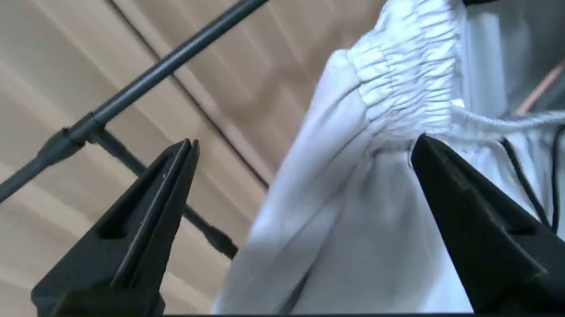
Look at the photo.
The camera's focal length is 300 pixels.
What distance separates the spot at pixel x=39, y=164 from the camera in cm? Just the number.
Answer:
37.8
When you look at this photo, can you tell me which of the two, the spot at pixel x=25, y=27 or the spot at pixel x=5, y=308, is positioned farther away from the camera that took it?
Answer:
spot at pixel x=5, y=308
Depth to the spot at pixel x=248, y=35, please. Use cm. Just the number.
Answer:
66.6
